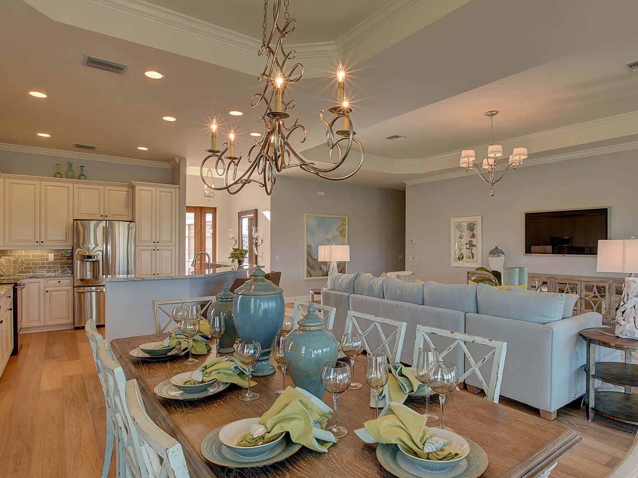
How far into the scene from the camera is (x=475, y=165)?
685 cm

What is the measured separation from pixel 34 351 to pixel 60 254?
1855mm

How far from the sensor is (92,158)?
21.0ft

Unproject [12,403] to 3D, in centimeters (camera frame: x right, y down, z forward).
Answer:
(-246, 133, 335)

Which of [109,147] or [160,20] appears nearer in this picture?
[160,20]

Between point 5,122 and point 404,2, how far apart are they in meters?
4.73

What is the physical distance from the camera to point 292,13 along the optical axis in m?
2.79

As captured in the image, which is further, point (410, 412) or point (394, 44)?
point (394, 44)

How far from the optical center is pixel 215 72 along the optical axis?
10.4ft

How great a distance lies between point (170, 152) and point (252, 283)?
16.0ft

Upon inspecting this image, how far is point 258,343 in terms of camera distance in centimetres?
156

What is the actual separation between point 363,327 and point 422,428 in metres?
3.08

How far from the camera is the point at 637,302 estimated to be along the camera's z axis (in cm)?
274

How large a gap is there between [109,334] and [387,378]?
3.74m

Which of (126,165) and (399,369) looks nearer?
(399,369)

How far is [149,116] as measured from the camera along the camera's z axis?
4.36 m

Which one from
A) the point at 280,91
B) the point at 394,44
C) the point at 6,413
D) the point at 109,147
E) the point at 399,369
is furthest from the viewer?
the point at 109,147

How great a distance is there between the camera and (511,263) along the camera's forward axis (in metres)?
6.68

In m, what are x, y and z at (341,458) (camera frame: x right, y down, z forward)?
(0.07, 0.61, 1.10)

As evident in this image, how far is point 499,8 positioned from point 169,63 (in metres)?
2.28

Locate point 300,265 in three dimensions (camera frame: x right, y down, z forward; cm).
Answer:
(-38, 58, 853)

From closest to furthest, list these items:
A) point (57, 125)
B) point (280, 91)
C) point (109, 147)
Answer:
point (280, 91) → point (57, 125) → point (109, 147)

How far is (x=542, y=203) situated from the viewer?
6.31m
